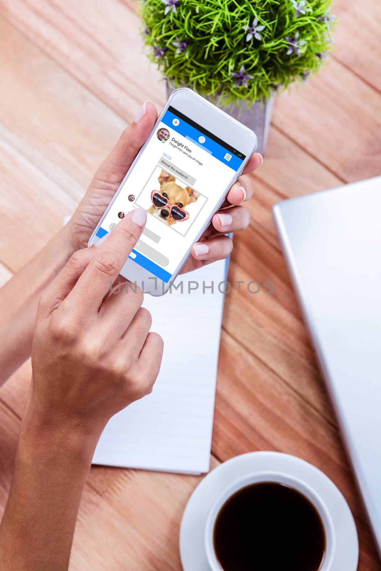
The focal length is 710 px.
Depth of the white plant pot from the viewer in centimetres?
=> Around 53.9 cm
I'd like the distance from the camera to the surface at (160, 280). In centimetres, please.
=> Around 50.9 cm
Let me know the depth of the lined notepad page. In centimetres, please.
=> Around 55.7 cm
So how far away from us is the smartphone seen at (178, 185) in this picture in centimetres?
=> Around 50.4 cm
